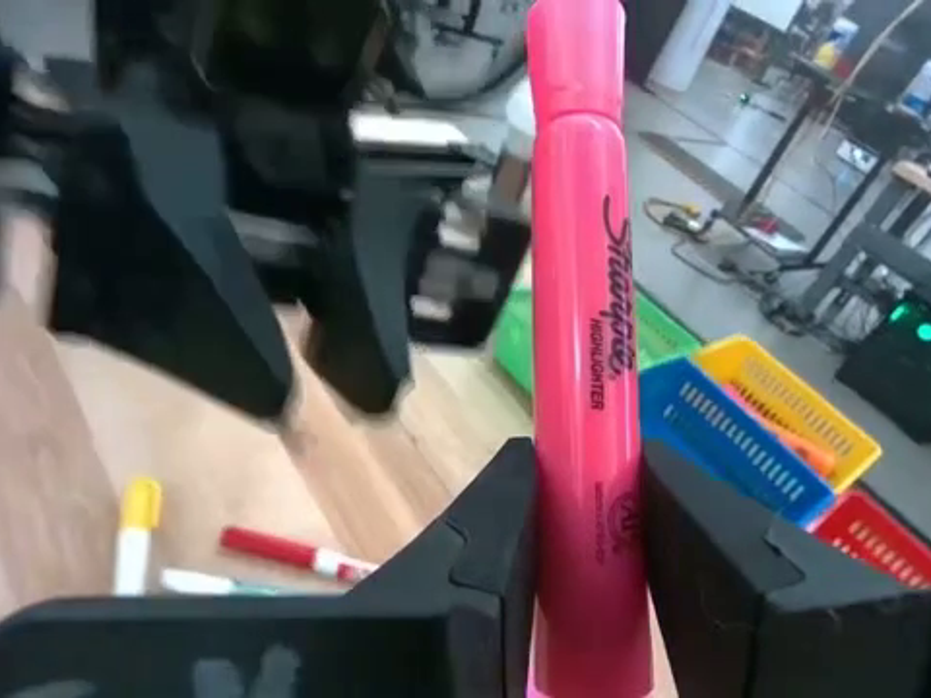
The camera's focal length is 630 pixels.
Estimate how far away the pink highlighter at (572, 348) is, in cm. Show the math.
Actual size ~ 1.5 cm
Edge pixels: (536, 349), (634, 348)
Size in pixels = sqrt((634 - 536)**2 + (349 - 348)**2) = 98 px
Distance = focal length * actual size / size in pixels = 630 * 1.5 / 98 = 9.6 cm
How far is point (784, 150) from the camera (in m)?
3.49
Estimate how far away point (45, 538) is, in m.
0.28
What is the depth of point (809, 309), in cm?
309.4
